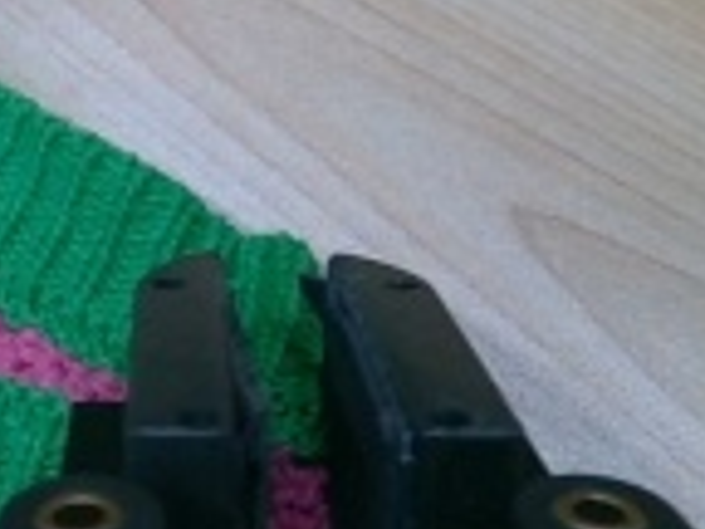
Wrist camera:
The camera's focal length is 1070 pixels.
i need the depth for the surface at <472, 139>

The depth is 131mm.

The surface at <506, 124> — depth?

The surface at <506, 124> sits about 132mm away.

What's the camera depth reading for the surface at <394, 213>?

Estimated at 126mm.

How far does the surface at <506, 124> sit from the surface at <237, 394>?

About 66mm.

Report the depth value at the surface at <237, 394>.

That's 78mm.

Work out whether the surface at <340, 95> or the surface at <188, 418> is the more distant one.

I think the surface at <340, 95>.

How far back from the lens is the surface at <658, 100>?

The depth is 135mm.

